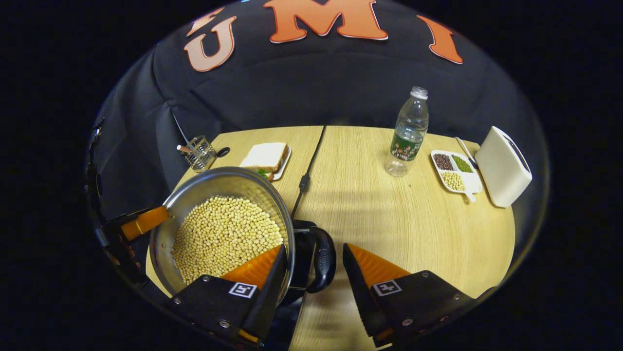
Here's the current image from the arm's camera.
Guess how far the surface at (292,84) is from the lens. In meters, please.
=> 0.482
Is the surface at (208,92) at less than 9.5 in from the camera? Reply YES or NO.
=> NO
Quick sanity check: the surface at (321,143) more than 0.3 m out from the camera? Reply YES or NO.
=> YES
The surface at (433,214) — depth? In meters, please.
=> 0.264
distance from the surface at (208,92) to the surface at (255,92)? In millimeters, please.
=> 279
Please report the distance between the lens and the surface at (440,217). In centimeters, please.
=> 25.3
